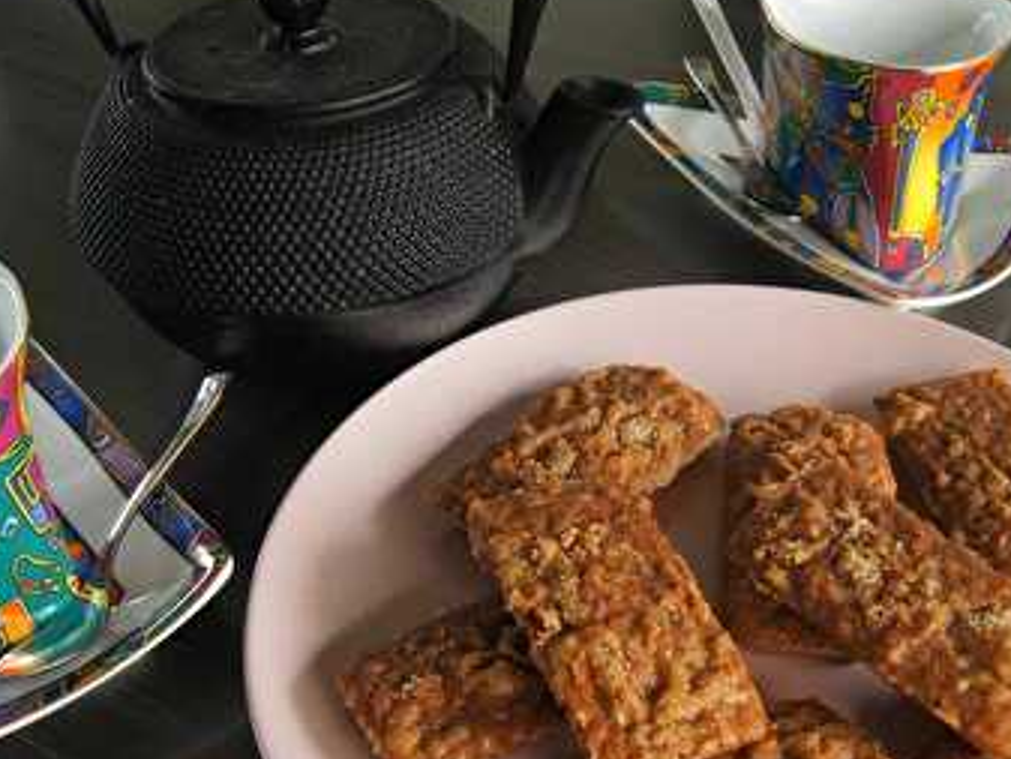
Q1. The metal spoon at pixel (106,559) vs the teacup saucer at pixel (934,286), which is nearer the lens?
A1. metal spoon

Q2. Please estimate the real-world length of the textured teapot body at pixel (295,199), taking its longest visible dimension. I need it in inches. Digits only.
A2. 5.4

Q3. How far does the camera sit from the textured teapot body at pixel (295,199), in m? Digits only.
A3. 0.523

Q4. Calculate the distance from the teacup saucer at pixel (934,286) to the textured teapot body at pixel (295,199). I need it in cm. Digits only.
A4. 23.7

